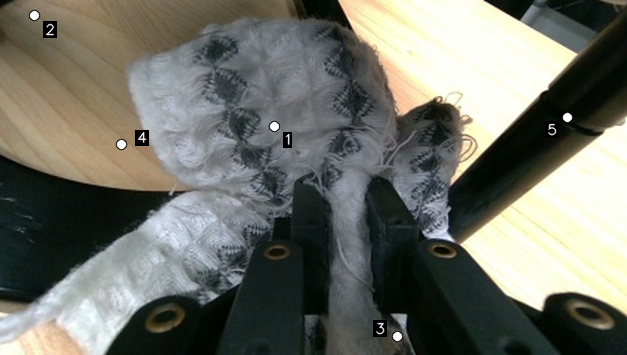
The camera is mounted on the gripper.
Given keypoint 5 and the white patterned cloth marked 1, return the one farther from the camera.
the white patterned cloth marked 1
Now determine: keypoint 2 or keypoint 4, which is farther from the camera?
keypoint 2
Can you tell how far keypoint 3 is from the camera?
77 millimetres
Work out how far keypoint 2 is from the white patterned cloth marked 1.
166 millimetres
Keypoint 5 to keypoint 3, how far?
63 millimetres
